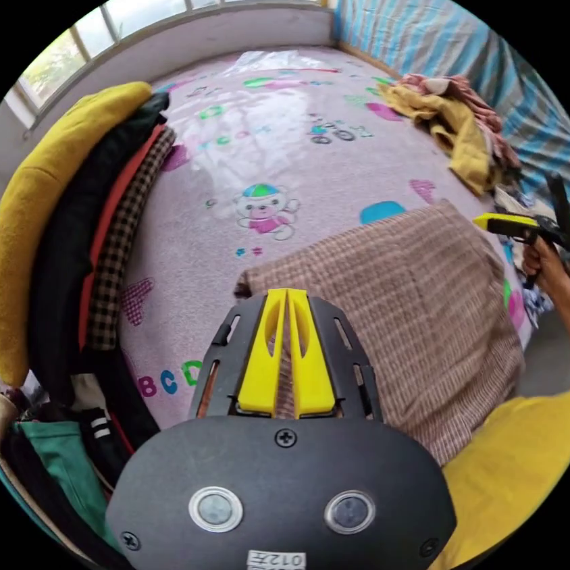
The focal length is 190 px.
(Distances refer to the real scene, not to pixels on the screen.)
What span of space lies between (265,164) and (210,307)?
293 millimetres

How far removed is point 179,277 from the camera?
0.276m

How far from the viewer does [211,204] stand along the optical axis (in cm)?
31.2

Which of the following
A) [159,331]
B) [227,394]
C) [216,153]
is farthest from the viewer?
[216,153]

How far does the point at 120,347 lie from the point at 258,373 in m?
0.340

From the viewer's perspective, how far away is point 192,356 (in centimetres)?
24.5

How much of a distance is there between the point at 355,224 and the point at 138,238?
0.401 meters

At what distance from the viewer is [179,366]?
0.790 feet

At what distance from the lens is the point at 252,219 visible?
30.3 centimetres

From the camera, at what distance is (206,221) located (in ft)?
0.992

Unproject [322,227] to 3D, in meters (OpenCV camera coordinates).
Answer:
(0.061, -0.094, 0.300)

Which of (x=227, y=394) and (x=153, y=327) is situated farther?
(x=153, y=327)

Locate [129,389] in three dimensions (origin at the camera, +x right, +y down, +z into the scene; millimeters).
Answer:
(-264, 172, 222)

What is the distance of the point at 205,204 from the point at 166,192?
110 millimetres

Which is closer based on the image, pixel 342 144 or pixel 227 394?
pixel 227 394

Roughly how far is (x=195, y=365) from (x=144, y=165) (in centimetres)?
39.5

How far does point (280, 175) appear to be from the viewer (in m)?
0.329

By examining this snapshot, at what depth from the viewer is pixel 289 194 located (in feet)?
1.041

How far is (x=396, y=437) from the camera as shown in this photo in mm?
41

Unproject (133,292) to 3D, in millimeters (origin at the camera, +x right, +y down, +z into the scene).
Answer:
(-267, 10, 270)

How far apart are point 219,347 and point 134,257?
13.10 inches

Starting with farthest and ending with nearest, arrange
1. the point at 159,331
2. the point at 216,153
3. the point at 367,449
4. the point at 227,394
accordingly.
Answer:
1. the point at 216,153
2. the point at 159,331
3. the point at 227,394
4. the point at 367,449

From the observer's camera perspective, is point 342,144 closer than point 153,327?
No
